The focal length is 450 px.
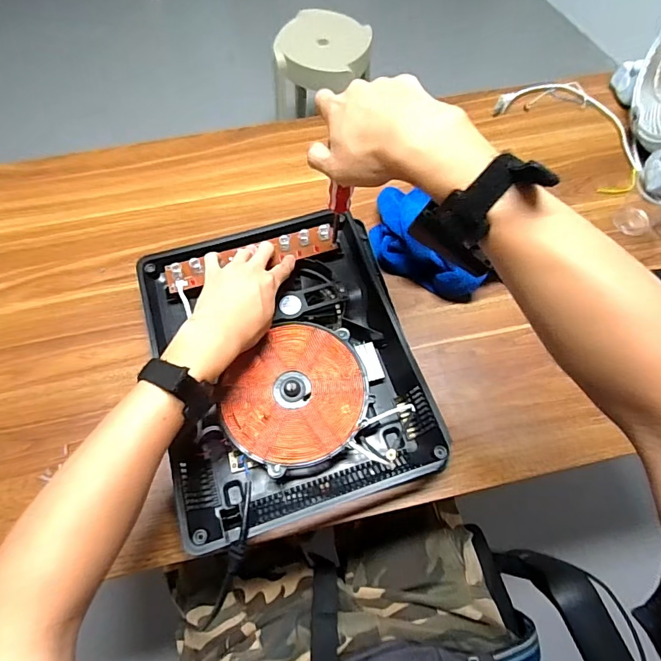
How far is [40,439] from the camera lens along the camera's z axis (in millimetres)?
515

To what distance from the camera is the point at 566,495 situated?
768 millimetres

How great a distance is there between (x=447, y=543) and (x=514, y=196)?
50.1 cm

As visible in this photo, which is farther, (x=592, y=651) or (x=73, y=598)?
(x=592, y=651)

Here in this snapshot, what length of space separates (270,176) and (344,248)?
18.9 cm

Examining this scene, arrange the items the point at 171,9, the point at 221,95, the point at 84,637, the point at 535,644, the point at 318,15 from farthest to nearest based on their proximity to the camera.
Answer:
the point at 221,95, the point at 171,9, the point at 318,15, the point at 84,637, the point at 535,644

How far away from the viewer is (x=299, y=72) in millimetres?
1262

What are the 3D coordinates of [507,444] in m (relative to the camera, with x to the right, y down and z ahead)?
(0.199, 0.128, 0.504)

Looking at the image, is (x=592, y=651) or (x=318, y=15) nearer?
(x=592, y=651)

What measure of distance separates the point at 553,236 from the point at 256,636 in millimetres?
579

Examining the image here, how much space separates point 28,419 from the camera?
20.49 inches

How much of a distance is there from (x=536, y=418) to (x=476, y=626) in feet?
0.947

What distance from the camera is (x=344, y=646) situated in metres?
0.552

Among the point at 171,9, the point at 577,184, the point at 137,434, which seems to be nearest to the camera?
the point at 137,434

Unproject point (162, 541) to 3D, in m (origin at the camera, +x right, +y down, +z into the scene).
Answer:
(-0.176, 0.222, 0.471)

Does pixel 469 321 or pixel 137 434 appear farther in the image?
pixel 469 321

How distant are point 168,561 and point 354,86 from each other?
48.9 cm

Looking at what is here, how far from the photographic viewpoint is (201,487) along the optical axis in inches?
18.81

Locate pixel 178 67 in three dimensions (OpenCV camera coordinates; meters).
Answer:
(-0.805, -1.391, 2.376)

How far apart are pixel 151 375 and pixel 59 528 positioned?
132mm

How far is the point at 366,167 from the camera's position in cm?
33.8

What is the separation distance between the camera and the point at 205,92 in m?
2.446

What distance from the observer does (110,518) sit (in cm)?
31.6
